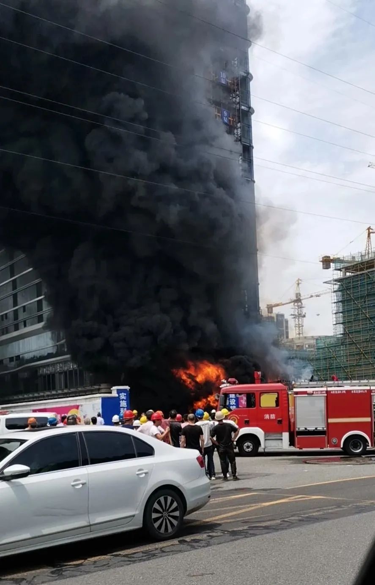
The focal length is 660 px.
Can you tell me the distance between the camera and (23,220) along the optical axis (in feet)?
138

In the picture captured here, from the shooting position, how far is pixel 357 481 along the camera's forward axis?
1249cm

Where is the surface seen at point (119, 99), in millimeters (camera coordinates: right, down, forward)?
(-3942, -11154, 38406)

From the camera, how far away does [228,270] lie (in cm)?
4259

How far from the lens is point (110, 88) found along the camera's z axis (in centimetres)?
4003

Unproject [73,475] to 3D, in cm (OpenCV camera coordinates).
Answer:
(-117, 188, 681)

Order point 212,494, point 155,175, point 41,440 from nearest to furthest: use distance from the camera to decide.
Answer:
1. point 41,440
2. point 212,494
3. point 155,175

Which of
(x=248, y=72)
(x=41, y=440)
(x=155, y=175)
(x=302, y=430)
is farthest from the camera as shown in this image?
(x=248, y=72)

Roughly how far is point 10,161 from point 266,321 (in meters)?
21.2

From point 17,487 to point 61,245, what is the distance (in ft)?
121

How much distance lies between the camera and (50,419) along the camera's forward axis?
1394 centimetres

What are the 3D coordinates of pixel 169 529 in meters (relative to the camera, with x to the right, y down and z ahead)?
(-0.20, 2.67, 7.46)

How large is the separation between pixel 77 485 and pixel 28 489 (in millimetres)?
536

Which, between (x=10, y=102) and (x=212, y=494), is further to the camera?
(x=10, y=102)

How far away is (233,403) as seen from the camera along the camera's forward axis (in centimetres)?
2139

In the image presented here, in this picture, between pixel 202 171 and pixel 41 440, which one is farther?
pixel 202 171

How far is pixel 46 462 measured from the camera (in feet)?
22.4

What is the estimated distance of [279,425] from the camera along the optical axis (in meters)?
20.8

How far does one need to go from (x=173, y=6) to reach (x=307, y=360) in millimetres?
35062

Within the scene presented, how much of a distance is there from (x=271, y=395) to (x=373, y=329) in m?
32.7

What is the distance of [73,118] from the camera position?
40812mm

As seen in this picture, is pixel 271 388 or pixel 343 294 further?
pixel 343 294

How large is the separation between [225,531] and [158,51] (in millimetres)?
37662
